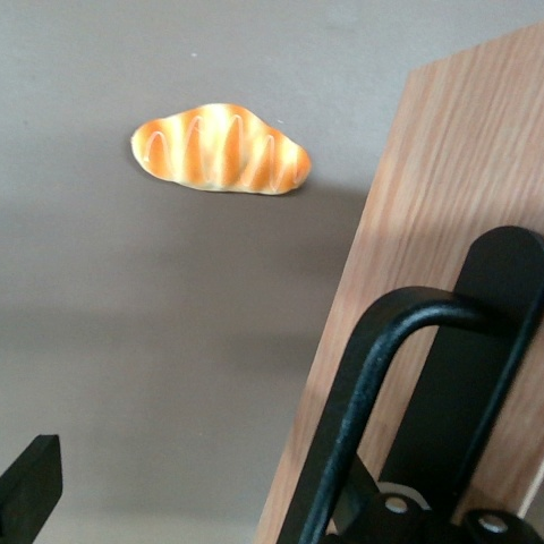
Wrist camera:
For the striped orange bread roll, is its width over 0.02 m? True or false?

true

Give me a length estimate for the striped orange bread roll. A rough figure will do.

Roughly 0.13 m.

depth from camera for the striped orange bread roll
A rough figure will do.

I'd say 0.31 m.

